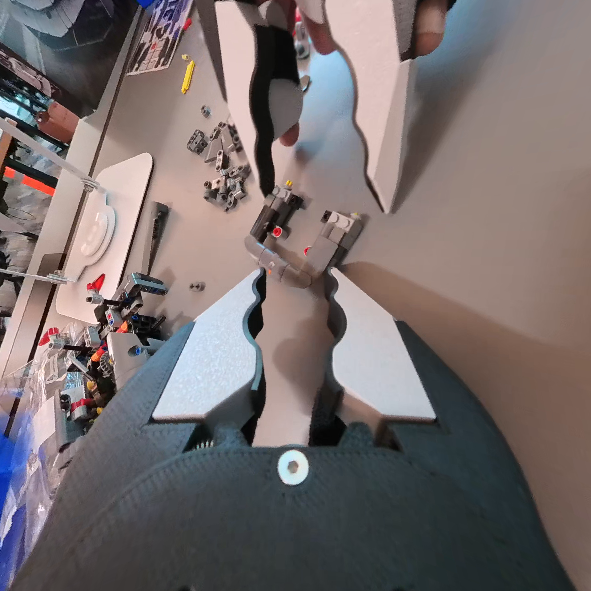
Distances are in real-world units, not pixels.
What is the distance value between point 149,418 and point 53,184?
7.217ft

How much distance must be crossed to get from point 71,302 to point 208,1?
36.9 centimetres

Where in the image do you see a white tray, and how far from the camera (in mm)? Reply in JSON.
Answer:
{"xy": [105, 223], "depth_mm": 320}

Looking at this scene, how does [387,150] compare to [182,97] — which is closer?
[387,150]

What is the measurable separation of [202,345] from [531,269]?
142mm

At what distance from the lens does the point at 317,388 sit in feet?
0.48

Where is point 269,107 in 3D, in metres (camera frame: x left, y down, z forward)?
(0.016, -0.116, 0.153)

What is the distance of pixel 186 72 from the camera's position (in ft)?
1.02

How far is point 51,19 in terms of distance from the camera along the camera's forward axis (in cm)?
41.0

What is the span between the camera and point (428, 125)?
148mm

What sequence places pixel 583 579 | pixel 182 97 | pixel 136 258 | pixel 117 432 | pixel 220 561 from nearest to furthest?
pixel 220 561 → pixel 117 432 → pixel 583 579 → pixel 136 258 → pixel 182 97

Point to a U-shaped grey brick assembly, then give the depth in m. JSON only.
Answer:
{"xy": [275, 265], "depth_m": 0.161}

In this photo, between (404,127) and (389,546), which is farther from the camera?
(404,127)

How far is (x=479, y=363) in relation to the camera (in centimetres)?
11.3

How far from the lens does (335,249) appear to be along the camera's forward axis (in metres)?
0.15

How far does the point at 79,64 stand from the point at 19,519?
2.240 ft

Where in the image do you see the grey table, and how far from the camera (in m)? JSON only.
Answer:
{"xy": [479, 223], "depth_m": 0.124}

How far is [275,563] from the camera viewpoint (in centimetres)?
3.8

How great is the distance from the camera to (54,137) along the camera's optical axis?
126.83 inches

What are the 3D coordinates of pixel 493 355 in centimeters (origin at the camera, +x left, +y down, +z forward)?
(-8.8, 2.7, 11.1)
